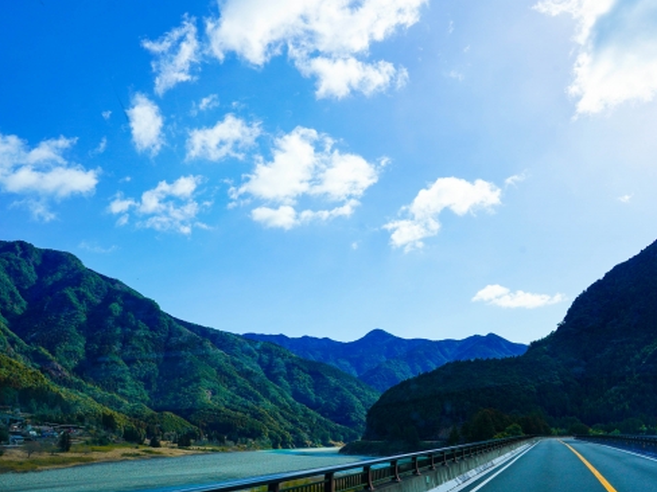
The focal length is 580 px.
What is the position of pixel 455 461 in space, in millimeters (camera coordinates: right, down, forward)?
(4115, 7017, 18739)

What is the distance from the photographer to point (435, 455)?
16.5 meters

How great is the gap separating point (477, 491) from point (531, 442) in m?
56.9

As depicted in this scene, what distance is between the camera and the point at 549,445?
55.9 metres

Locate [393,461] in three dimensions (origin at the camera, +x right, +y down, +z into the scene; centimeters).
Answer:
(134, 445, 1186)

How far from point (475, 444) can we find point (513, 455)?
16509mm

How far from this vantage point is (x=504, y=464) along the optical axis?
28.0 meters

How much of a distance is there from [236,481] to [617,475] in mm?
18963

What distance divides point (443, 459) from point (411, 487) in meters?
5.59

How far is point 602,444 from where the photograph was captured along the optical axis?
6688cm

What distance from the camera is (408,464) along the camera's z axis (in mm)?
15046

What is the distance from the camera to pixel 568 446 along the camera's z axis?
51.3 meters

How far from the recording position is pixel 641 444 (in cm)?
4748

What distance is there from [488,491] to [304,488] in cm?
923

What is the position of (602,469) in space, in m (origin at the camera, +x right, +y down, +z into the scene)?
(10.90, 8.95, 23.17)

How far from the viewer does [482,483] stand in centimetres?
1834

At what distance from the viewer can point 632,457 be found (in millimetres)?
33753
